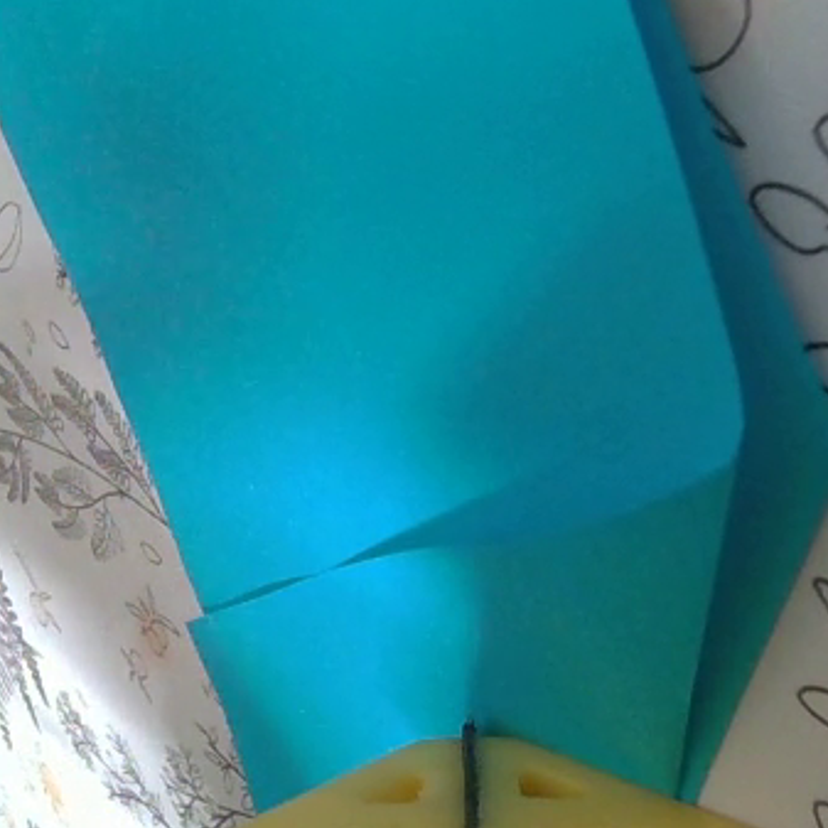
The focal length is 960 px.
The TCP must translate sideways to align with the teal paper @ (382, 187), by 8 mm left.
To point right at the teal paper @ (382, 187), the image-frame shift for the gripper is up.
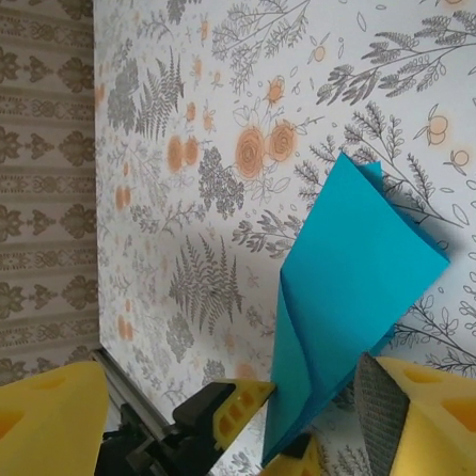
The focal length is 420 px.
The TCP must translate sideways to align with the teal-blue paper @ (360, 263), by 72 mm right.
